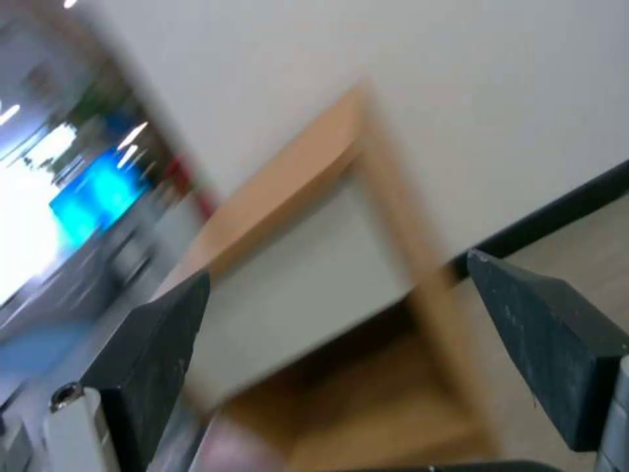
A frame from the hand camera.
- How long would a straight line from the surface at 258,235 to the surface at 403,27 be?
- 41.9 cm.
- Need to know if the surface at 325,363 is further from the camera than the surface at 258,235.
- Yes.
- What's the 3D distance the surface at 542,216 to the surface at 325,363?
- 55.3 cm.
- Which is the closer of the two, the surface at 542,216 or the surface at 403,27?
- The surface at 403,27.
